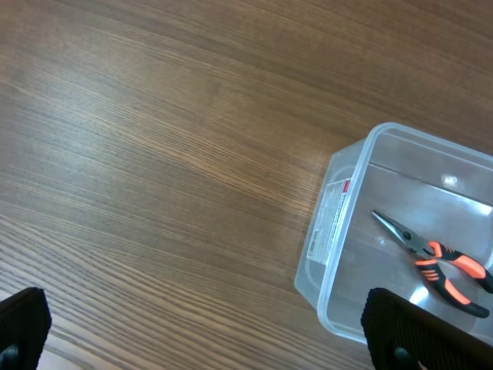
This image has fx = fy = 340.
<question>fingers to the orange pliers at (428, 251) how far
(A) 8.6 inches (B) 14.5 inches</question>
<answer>B</answer>
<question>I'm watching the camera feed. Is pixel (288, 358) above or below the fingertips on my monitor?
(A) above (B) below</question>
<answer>B</answer>
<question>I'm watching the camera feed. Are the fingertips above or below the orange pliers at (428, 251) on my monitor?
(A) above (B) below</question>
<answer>B</answer>
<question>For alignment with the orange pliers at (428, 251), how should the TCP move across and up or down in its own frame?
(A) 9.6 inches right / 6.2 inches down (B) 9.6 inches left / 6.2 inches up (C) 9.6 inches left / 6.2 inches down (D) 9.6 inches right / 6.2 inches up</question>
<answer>A</answer>
